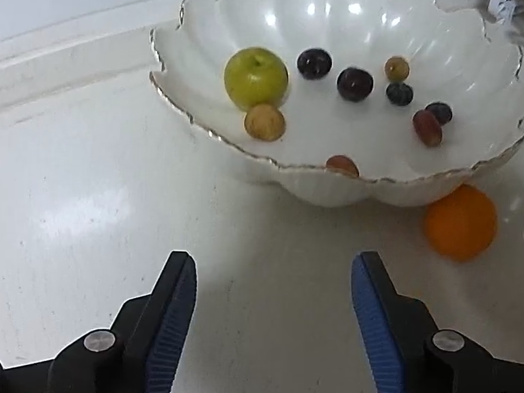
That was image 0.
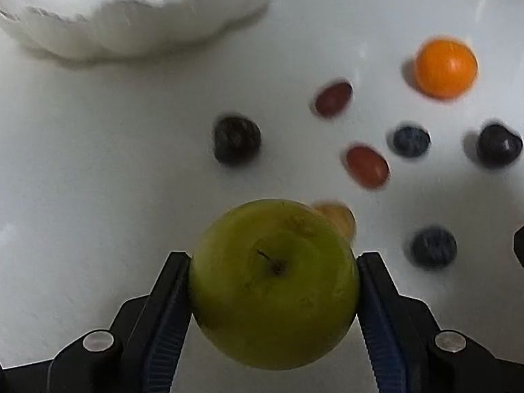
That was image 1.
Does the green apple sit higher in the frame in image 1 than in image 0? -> no
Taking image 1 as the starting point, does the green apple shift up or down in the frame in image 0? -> up
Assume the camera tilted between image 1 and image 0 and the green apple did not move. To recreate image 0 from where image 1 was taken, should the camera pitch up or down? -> down
